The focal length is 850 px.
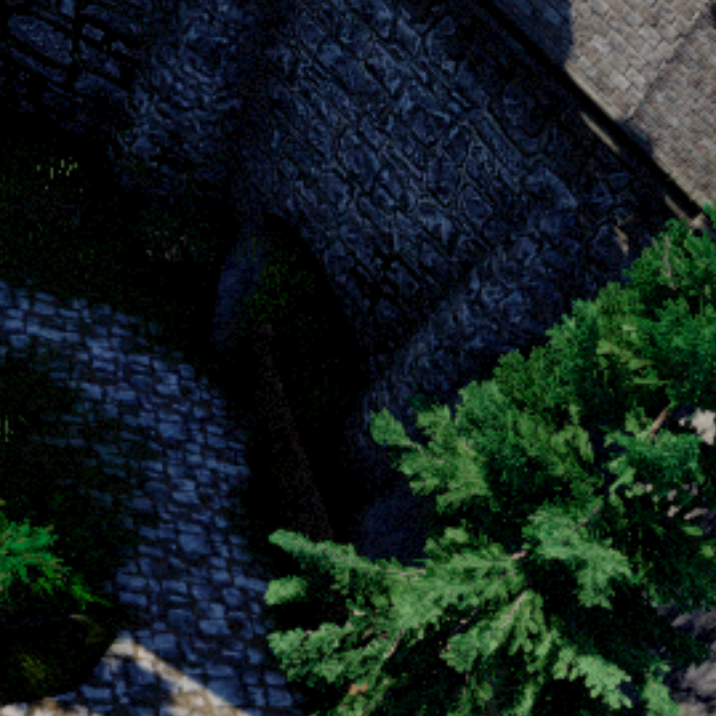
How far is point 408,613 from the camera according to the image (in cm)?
882

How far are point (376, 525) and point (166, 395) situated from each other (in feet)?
14.7

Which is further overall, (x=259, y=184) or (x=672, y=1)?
(x=259, y=184)

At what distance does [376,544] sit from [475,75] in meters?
8.40

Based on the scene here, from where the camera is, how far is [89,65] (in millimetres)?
20223

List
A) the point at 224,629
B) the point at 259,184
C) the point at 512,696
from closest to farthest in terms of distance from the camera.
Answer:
the point at 512,696
the point at 224,629
the point at 259,184

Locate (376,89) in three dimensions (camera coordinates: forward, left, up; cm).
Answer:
(1703, -54, 489)

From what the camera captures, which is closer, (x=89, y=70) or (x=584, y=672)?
(x=584, y=672)

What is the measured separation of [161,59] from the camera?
19.2 meters

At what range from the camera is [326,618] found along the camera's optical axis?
1287 cm

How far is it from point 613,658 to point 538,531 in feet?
6.01

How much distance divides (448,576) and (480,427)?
67.2 inches

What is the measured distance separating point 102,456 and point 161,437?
1.26 m

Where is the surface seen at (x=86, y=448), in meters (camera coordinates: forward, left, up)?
(14.47, 4.15, -1.57)

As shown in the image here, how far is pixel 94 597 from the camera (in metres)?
11.0

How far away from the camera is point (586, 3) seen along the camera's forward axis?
43.1 ft

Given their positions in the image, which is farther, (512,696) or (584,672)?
(512,696)

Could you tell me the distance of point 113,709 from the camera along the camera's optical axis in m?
10.2

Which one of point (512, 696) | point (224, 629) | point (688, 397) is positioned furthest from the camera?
point (224, 629)

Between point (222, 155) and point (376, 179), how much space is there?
4005 mm

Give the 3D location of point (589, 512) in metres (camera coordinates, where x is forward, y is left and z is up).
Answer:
(8.82, -2.54, -1.69)

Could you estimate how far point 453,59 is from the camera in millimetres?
15418

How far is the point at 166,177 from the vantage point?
1988cm
